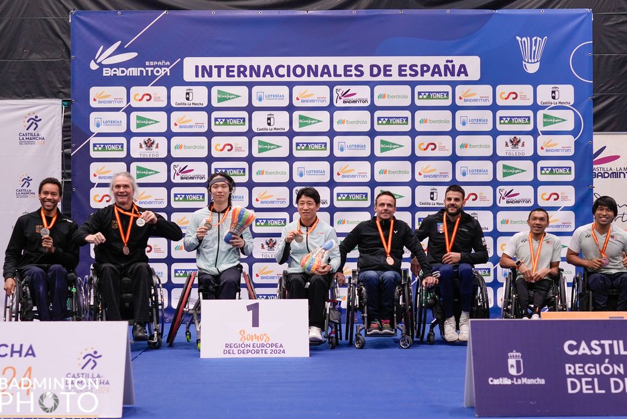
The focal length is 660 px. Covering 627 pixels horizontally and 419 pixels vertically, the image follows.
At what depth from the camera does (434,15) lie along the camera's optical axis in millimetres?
6262

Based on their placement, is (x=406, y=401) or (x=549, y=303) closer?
(x=406, y=401)

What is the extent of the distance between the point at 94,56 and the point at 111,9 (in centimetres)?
57

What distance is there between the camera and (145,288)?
15.0 feet

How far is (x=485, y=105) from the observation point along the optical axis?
20.5ft

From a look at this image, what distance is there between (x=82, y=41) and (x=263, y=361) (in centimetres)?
387

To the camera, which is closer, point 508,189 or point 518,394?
point 518,394

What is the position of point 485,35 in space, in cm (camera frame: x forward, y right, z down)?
(626, 163, -165)

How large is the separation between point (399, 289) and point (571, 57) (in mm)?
3155

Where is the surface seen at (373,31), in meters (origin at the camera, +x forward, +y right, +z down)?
(6.27, 0.57, -1.69)

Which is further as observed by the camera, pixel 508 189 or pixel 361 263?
pixel 508 189

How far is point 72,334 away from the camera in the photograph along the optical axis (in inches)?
103

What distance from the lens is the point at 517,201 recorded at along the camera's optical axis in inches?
246

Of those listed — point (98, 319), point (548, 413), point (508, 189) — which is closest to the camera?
point (548, 413)

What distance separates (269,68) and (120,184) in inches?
83.4

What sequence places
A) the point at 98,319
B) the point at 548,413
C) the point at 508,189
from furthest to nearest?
the point at 508,189, the point at 98,319, the point at 548,413

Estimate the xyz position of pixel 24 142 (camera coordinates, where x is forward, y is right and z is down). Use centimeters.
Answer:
(627, -273, -64)

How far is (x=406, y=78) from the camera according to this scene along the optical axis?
246 inches

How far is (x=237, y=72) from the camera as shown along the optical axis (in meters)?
6.29

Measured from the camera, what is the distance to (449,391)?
3113mm

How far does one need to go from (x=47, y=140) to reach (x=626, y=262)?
5143mm

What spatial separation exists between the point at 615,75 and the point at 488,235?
2275 millimetres

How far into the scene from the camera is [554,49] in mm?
6247
